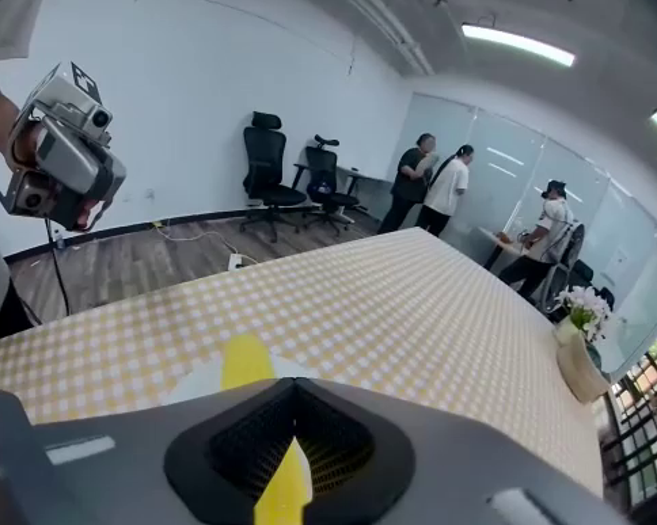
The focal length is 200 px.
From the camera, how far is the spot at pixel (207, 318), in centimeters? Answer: 20.3 cm
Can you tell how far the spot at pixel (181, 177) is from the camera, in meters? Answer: 1.529 m
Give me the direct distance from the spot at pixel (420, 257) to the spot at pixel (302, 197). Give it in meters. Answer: 1.674 m
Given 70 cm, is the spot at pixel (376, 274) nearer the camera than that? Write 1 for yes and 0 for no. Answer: 1
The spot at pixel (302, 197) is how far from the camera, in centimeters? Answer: 202.3 cm
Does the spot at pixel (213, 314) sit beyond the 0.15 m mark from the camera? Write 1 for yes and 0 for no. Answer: 1
